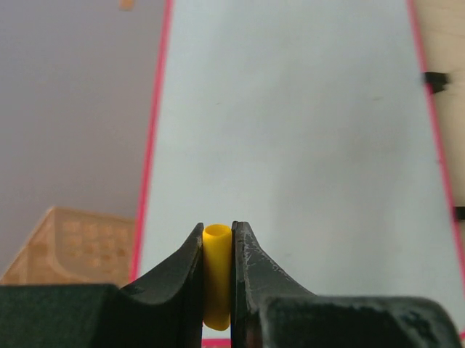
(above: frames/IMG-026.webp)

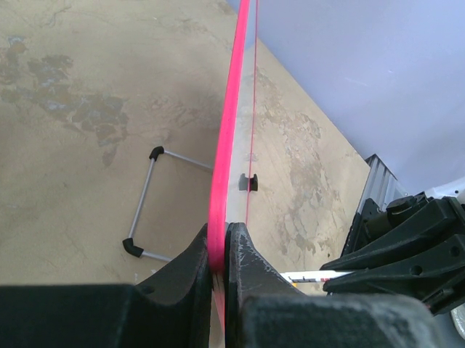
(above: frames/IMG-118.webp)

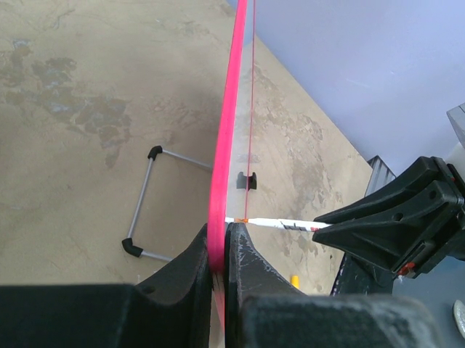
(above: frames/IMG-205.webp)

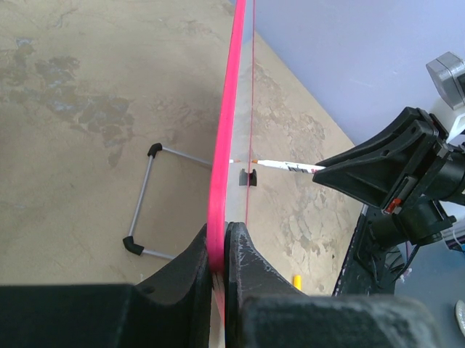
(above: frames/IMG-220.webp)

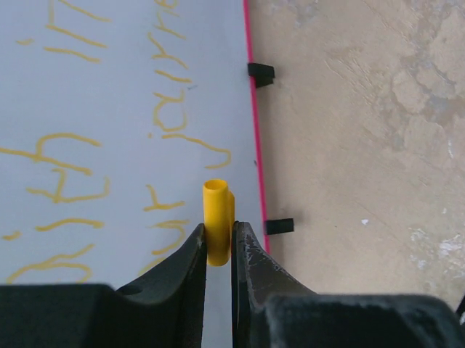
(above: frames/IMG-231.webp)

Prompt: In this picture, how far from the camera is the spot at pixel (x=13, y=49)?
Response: 8.5 inches from the camera.

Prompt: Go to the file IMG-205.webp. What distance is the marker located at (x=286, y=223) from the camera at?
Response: Roughly 12.1 inches from the viewpoint.

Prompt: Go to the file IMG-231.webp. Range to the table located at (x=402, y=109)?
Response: Roughly 11.4 inches from the viewpoint.

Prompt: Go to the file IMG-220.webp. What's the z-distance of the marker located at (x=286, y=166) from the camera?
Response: Roughly 14.2 inches.

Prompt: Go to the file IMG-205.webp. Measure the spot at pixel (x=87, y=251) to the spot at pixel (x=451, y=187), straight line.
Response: It's about 13.6 inches.

